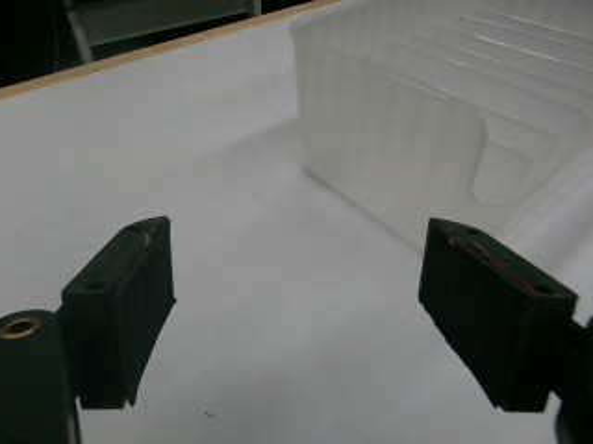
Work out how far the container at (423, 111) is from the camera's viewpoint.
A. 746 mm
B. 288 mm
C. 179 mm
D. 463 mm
C.

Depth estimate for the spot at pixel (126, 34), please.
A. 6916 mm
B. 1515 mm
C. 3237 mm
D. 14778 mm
B.

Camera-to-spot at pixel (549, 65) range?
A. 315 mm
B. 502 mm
A.

